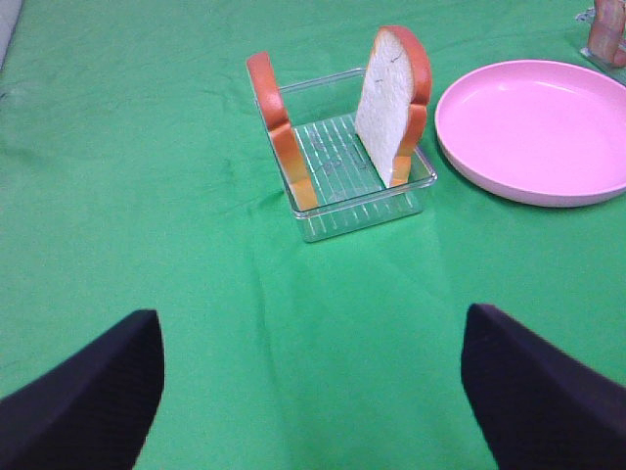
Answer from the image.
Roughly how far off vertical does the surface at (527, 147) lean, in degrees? 89°.
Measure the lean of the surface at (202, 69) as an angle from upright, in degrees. 90°.
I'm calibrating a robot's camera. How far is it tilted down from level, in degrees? 51°.
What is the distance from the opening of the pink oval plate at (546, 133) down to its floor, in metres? 0.024 m.
